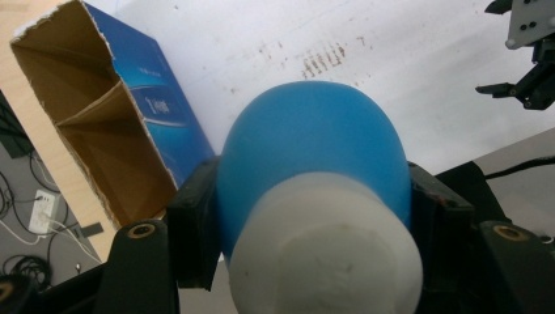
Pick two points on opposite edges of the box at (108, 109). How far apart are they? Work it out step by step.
True span ≈ 17.7 cm
Edges: (59, 137), (172, 74)
Apparent span = √((172 - 59)² + (137 - 74)²) = 129 px
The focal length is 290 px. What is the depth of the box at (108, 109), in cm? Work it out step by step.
Distance from the camera = focal length × true span / apparent span = 290 × 17.7 / 129 = 39.8 cm
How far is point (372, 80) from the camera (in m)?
0.426
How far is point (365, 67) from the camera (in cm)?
42.4
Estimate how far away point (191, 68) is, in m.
0.447
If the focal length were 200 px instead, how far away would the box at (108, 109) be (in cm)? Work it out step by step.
Distance from the camera = focal length × true span / apparent span = 200 × 17.7 / 129 = 27.4 cm
